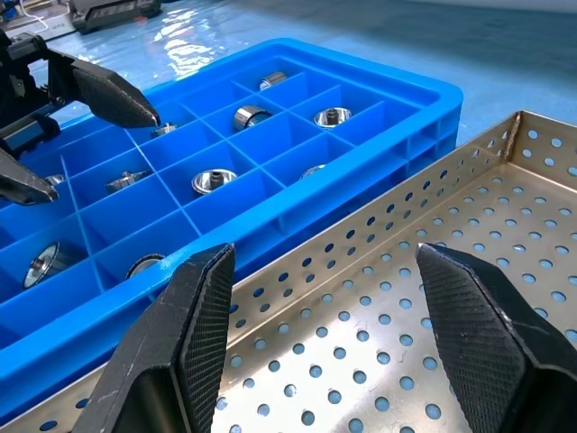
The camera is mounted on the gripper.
Guess how far the point at column 68, row 158 is from the lens. In centimeters, please.
approximately 28.8 centimeters
depth of the point at column 92, row 267
In centimeters, please.
approximately 18.5 centimeters
Which is nearest the camera out of the point at column 396, row 389 and the point at column 568, row 238?
the point at column 396, row 389
How far from the camera would you say the point at column 93, row 381 is in centimeters?
approximately 13.6 centimeters
From the point at column 396, row 389, how far is the point at column 93, row 381 in centimeters?
approximately 12.6 centimeters
distance camera the point at column 282, row 314
In centimeters, please.
approximately 19.3 centimeters
